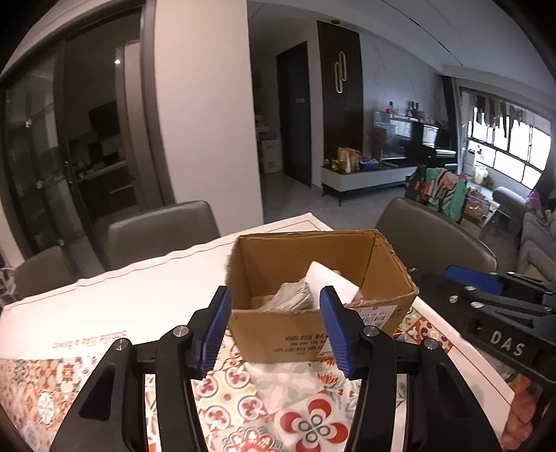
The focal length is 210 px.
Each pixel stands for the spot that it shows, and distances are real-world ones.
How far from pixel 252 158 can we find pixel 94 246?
1.35 m

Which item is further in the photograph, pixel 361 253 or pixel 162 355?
pixel 361 253

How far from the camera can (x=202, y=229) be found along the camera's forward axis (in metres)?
0.60

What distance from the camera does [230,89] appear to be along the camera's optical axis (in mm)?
1041

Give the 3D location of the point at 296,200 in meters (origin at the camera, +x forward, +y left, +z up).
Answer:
(2.571, -0.255, 0.445)

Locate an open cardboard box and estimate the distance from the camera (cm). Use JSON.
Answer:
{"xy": [264, 261], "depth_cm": 35.0}

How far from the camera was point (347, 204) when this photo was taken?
2.40 m

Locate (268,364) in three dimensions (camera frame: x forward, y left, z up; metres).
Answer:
(0.290, 0.011, -0.199)

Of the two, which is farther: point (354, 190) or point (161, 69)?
point (354, 190)

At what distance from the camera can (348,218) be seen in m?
2.12

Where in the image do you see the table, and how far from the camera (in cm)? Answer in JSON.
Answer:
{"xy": [139, 296], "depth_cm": 41.6}

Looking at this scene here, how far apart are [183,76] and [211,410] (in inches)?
55.44

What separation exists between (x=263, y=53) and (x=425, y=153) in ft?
10.40

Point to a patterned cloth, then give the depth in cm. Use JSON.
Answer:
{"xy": [243, 389], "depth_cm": 25.3}

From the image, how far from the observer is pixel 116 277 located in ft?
1.53

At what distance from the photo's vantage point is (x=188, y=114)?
1.02 metres

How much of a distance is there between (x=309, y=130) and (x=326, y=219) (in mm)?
1259

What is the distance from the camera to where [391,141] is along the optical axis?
2593 mm

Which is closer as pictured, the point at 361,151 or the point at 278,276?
the point at 278,276

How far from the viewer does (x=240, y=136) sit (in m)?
1.22
